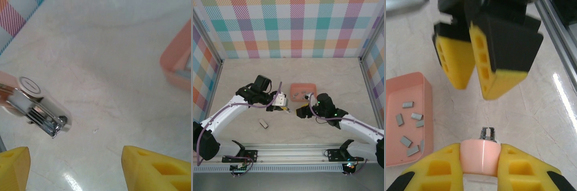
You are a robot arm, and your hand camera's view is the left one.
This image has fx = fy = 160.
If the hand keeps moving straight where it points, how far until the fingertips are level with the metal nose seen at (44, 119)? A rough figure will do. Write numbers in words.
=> Four centimetres.
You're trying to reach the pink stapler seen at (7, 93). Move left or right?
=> Left.
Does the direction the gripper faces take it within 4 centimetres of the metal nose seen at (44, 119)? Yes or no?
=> Yes.
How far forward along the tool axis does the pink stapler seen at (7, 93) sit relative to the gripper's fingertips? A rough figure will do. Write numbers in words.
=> Five centimetres.
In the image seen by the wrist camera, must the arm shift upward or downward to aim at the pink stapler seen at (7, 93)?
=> Up.
